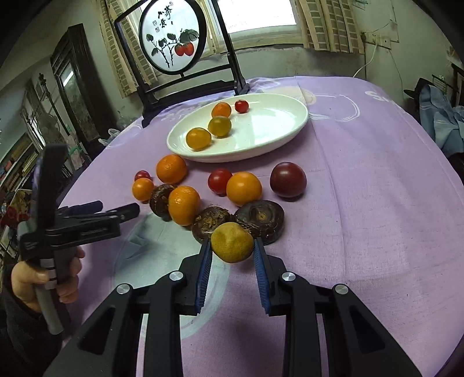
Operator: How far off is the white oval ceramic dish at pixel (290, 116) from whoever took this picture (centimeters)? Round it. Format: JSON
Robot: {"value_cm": 30}
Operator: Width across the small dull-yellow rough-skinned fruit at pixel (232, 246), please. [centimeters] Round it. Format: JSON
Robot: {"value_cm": 3}
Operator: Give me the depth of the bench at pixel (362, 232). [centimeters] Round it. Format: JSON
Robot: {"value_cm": 13}
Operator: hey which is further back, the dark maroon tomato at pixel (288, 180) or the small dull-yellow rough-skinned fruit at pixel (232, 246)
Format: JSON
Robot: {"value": "dark maroon tomato"}
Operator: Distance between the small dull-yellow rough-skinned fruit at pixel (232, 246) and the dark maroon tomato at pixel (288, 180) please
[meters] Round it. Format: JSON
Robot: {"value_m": 0.09}
